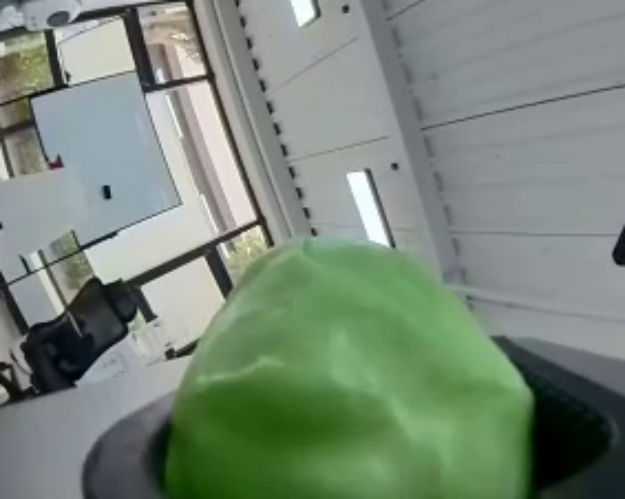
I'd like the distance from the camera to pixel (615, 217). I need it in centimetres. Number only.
121
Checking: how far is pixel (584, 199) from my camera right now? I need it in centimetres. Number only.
130
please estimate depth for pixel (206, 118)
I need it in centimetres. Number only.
338
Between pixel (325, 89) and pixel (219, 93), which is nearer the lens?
pixel (325, 89)
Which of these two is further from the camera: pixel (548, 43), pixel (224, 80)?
pixel (224, 80)
